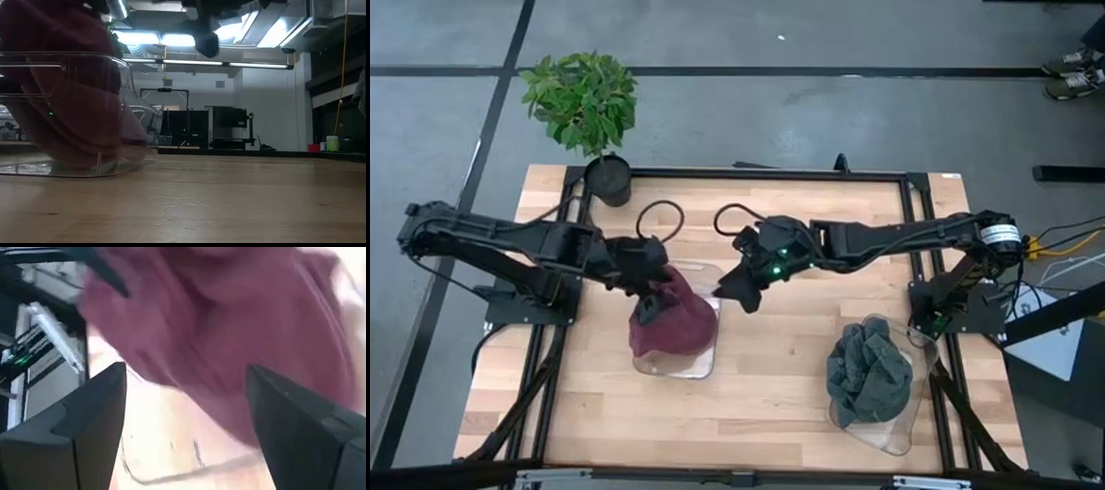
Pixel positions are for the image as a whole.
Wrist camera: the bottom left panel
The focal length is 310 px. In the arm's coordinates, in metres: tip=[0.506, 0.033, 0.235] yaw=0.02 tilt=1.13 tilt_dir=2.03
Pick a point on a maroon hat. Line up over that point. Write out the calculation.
Maroon hat: pixel (237, 331)
Spot straight below the gripper: (358, 473)
Error right in the image ≈ -0.017 m
Error up in the image ≈ 0.075 m
Image right, in the arm's axes = (cos(yaw), sin(yaw)) = (cos(0.02), sin(0.02)) = (1.000, 0.020)
Image up, in the arm's axes = (-sin(yaw), cos(yaw)) = (-0.020, 1.000)
Move = error right × image right + error up × image up = -0.017 × (1.000, 0.020) + 0.075 × (-0.020, 1.000) = (-0.019, 0.075) m
Goal = tip + move = (0.506, 0.033) + (-0.019, 0.075) = (0.487, 0.108) m
Length of the move = √((-0.019)² + 0.075²) = 0.077 m
Lined up before the move (within 0.02 m)? 0.077 ≥ 0.02, so no
